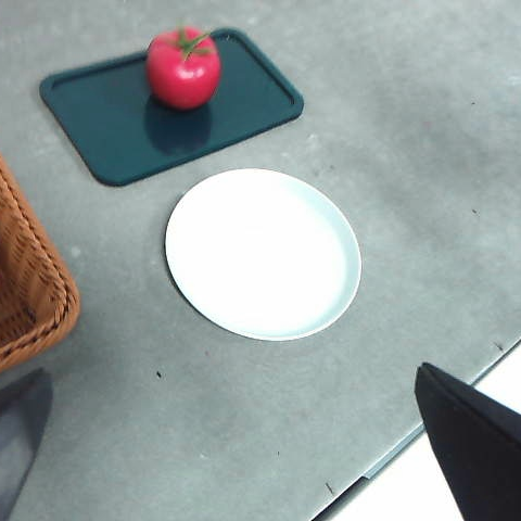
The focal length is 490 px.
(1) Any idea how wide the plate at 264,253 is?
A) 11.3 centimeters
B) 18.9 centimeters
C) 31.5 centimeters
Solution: B
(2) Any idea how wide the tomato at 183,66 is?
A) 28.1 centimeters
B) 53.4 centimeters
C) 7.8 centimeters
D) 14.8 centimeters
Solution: C
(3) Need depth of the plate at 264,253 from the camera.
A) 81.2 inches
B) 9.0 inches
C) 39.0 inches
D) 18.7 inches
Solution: D
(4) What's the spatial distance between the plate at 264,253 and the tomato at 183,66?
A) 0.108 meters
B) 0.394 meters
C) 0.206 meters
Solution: C
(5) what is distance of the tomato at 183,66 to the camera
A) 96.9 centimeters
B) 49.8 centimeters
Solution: B
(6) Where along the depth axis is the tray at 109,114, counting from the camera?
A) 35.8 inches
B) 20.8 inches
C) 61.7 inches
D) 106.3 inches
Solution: B
